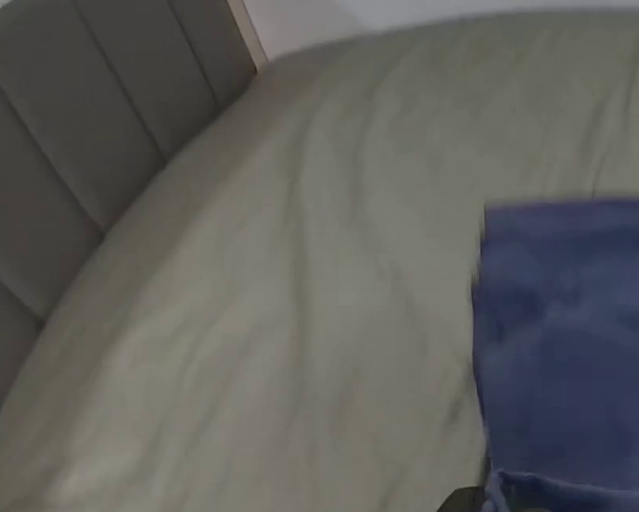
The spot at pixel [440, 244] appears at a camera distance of 0.31 metres.
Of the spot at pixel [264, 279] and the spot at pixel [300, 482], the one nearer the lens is the spot at pixel [300, 482].
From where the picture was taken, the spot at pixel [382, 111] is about 0.50 metres away.
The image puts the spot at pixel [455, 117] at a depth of 0.43 metres.
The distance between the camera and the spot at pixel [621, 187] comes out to 0.27 metres.
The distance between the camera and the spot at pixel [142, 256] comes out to 0.50 metres.
